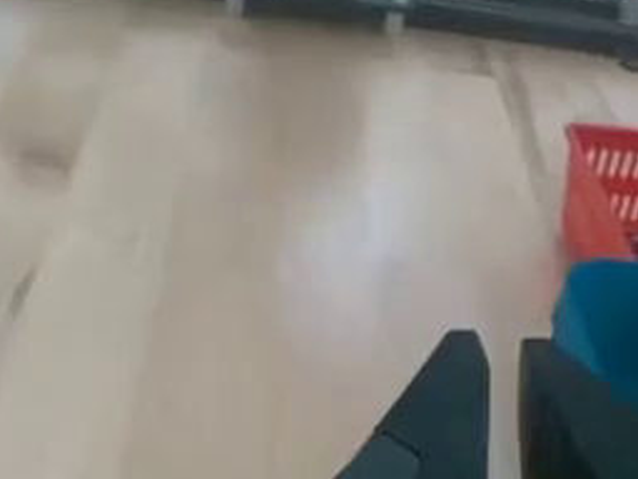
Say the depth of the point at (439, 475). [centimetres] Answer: ~6.7cm
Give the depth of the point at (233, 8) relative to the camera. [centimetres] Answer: ~55.0cm
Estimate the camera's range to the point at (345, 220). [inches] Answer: ~15.8in
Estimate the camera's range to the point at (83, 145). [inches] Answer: ~16.7in
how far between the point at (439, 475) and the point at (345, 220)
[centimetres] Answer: ~33.5cm
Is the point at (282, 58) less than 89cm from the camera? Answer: yes
